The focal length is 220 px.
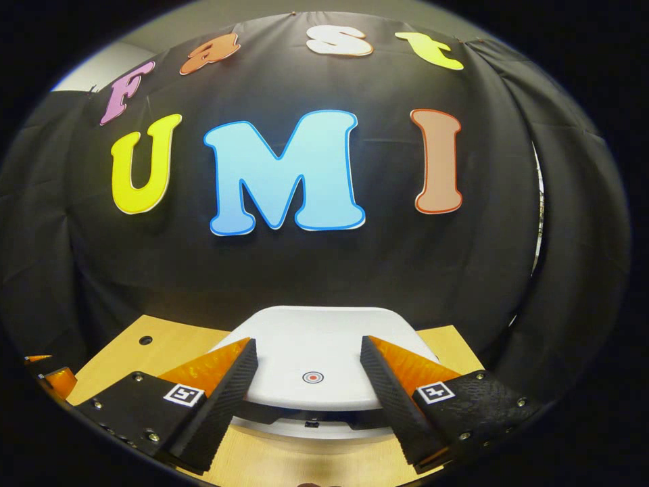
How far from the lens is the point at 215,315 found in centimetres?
52.7

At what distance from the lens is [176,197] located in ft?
1.416

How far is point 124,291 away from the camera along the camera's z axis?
1.653ft

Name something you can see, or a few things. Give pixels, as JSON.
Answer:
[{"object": "lid", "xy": [312, 345]}]

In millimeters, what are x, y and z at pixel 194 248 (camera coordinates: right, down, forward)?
(-323, 12, 469)

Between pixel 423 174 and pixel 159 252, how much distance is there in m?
0.712

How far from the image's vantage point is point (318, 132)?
0.389 metres

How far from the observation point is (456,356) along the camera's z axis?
1.409ft

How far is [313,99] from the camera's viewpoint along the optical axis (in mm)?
378

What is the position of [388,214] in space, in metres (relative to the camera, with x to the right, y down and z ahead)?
(0.142, -0.074, 0.460)

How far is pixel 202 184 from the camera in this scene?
0.426m

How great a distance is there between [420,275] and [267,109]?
1.897 ft

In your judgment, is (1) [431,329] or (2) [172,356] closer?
(2) [172,356]

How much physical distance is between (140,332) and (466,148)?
1.144m

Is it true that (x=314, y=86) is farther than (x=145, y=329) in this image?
No

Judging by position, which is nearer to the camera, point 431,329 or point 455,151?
point 455,151

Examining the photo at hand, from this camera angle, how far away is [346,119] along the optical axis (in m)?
0.383

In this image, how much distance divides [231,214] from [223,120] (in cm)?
25.8
